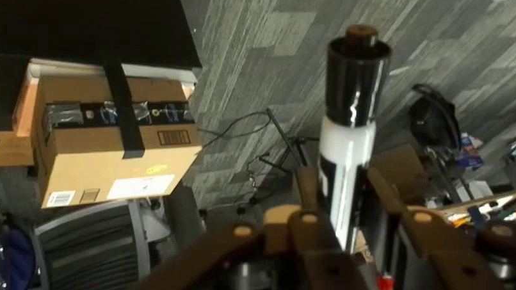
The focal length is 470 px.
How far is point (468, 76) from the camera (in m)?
3.07
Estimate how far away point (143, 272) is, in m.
1.90
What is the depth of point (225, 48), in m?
2.03
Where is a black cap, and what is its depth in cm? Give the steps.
Position in the image: (359, 52)
Edges: (354, 126), (361, 25)
Span in pixels = sqrt((361 - 354)^2 + (126 - 25)^2) = 101 px
Physical span: about 3.0 cm
Distance from the camera = focal length * physical span / span in pixels = 470 * 3.0 / 101 = 14.0 cm
